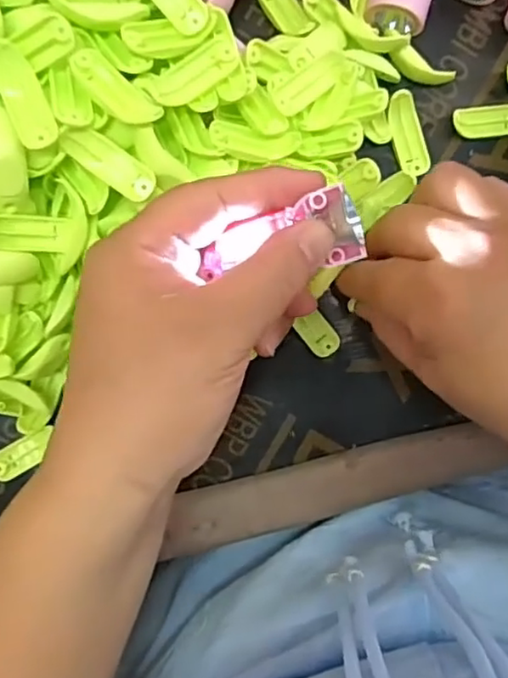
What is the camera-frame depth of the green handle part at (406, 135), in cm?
31.9
